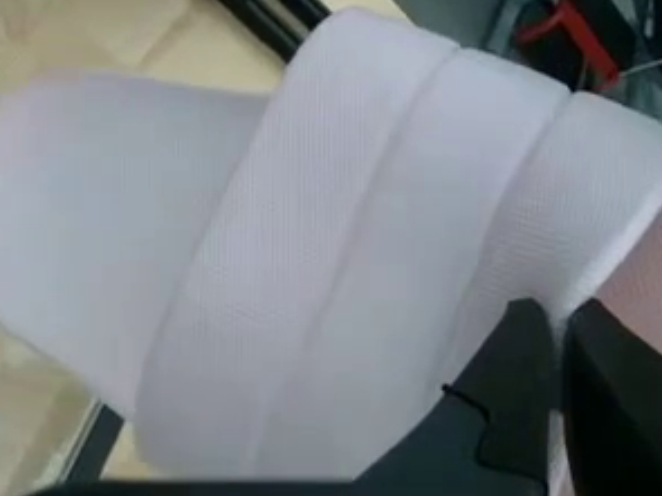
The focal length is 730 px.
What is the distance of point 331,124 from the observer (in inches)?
5.29

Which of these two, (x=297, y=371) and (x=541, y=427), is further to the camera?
(x=297, y=371)

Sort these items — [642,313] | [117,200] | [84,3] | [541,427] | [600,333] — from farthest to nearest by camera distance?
[84,3]
[117,200]
[642,313]
[600,333]
[541,427]

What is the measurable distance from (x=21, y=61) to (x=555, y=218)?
19.96 inches

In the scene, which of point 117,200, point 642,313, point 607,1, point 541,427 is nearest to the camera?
point 541,427

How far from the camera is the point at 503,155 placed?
0.392 ft

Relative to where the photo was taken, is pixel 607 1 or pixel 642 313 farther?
pixel 607 1

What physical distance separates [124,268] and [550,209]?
0.091 metres

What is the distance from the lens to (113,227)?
16.4 centimetres

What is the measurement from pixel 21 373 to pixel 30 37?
0.782ft

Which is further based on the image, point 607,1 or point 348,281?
point 607,1

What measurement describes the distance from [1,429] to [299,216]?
0.381 m

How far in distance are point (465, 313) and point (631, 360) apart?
4.7 centimetres

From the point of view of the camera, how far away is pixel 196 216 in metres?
0.157

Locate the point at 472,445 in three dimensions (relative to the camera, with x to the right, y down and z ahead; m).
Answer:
(0.012, 0.017, 0.063)

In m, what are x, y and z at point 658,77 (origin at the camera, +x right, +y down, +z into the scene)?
(1.474, -0.771, 3.035)

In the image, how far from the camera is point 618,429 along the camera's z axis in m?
0.069

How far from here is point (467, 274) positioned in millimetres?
123

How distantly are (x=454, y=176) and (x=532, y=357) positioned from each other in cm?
4.9

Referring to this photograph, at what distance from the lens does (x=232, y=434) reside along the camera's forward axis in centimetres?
14.1

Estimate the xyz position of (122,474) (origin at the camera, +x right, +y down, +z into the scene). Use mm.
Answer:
(-125, 140, 494)

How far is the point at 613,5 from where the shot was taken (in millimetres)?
3018

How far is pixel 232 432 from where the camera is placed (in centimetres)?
14.1
